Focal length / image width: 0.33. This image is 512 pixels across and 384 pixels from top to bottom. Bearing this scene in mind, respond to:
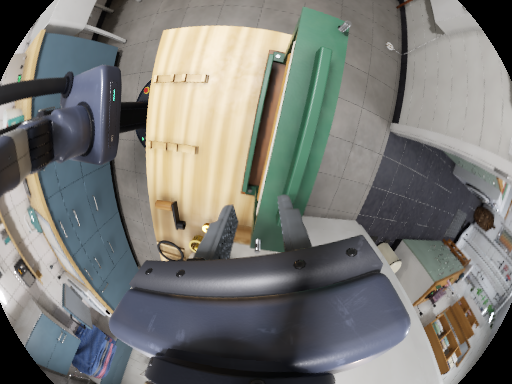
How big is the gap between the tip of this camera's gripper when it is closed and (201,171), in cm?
31.3

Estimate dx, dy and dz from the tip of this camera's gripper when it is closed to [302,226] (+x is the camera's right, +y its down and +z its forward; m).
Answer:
(0.027, 0.005, -0.057)

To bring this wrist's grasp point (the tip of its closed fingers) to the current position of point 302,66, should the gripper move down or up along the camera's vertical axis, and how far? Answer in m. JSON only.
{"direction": "up", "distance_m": 0.156}

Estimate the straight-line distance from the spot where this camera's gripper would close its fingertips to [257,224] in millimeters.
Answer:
86

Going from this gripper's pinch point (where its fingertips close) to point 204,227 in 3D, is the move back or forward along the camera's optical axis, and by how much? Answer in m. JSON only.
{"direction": "forward", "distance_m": 0.326}

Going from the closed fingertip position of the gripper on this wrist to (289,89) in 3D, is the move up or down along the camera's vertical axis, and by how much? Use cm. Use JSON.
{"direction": "up", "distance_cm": 12.9}

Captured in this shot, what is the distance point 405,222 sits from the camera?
1.440 metres

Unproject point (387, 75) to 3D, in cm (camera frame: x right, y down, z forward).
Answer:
(108.1, -95.8, 83.7)

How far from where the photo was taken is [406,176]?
1202mm

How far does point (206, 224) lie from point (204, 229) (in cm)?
1.9

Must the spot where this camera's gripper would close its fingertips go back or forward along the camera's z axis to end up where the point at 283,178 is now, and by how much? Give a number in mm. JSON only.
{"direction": "forward", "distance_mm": 49}

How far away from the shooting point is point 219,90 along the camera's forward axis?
33.5cm

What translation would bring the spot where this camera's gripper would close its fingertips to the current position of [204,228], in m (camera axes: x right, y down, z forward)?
(-0.156, 0.094, 0.328)

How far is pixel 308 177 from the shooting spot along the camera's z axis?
203 millimetres

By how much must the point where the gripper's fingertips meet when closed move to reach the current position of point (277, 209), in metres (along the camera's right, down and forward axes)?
(0.028, 0.007, 0.068)

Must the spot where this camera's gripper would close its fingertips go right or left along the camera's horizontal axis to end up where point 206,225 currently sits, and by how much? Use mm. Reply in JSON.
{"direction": "left", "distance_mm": 148}

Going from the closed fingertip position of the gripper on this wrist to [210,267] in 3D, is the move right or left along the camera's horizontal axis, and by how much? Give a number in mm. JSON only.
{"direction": "left", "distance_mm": 20}

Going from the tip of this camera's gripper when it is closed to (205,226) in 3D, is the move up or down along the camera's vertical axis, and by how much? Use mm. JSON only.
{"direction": "down", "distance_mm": 87}
